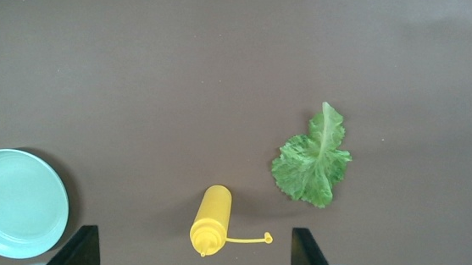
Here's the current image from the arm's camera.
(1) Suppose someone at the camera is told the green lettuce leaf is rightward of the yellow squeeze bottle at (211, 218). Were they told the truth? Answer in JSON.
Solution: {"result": "yes"}
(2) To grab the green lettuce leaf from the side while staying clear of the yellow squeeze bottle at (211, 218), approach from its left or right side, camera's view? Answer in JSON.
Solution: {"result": "right"}
